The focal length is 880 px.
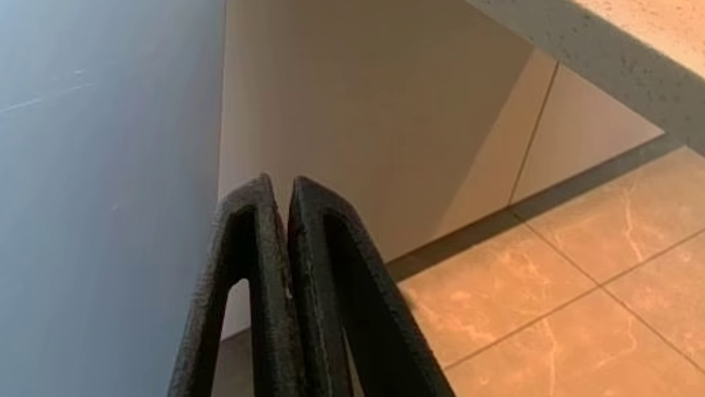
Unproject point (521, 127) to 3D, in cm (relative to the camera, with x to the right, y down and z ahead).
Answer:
(24.9, -10.8, 141.5)

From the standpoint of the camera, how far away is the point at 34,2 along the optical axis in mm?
658

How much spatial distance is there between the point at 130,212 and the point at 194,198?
0.251 feet

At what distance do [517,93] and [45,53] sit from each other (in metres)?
0.82

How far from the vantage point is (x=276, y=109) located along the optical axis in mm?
999

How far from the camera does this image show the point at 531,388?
140.6 centimetres

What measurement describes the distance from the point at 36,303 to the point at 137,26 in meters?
0.31

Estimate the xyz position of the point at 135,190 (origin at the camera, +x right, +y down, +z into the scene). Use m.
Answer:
(-0.215, -0.009, 0.849)

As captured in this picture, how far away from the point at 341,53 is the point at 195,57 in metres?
0.25

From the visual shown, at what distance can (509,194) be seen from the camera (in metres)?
1.53

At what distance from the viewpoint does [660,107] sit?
0.52 m

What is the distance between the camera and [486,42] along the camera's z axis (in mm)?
1213

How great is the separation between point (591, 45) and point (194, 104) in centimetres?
40.7

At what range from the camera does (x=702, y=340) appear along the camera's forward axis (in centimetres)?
153.2

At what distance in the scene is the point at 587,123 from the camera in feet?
5.09

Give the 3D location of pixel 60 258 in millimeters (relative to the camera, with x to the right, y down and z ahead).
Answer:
(-287, 58, 834)

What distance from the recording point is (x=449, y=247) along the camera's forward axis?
1.59 m

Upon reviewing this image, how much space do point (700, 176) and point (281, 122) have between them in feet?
3.61
